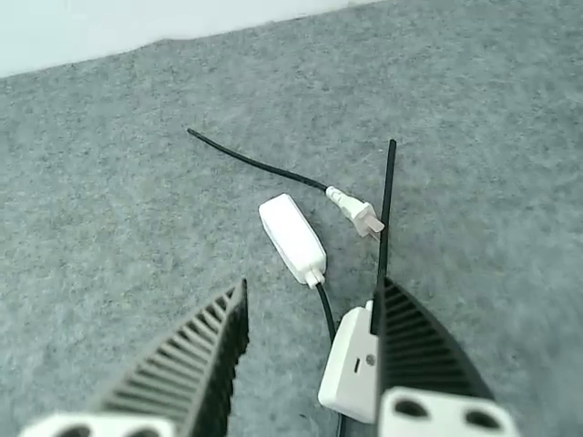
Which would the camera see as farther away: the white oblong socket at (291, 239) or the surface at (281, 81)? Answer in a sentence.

That's the surface at (281, 81).

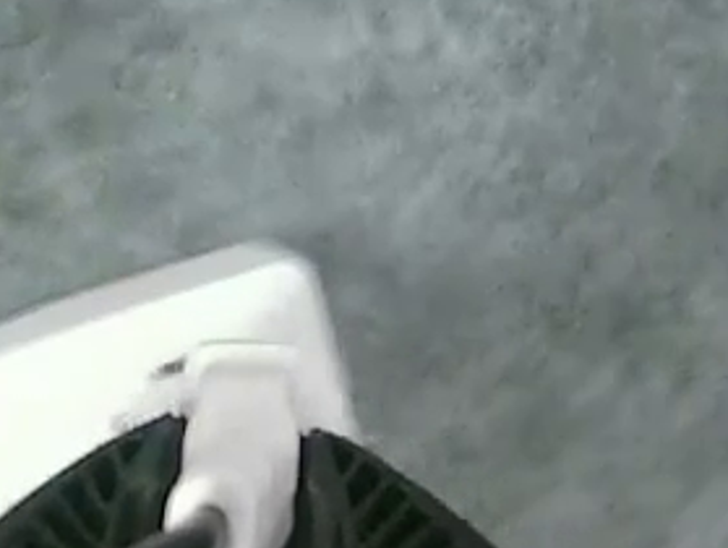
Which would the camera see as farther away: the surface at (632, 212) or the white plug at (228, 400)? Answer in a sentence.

That's the surface at (632, 212).

